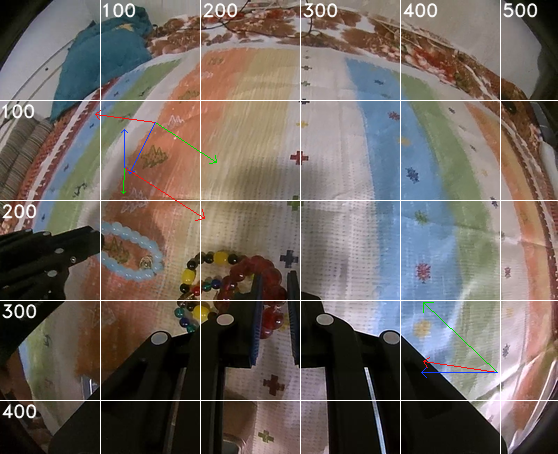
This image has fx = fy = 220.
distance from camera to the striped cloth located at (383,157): 9.0 in
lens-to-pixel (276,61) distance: 12.8 in
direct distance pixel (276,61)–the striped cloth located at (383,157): 11.4 in
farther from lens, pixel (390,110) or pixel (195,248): pixel (390,110)
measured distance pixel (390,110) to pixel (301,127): 6.4 in
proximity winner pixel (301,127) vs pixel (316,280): pixel (316,280)
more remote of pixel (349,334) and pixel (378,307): pixel (378,307)
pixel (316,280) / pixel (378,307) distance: 2.5 in
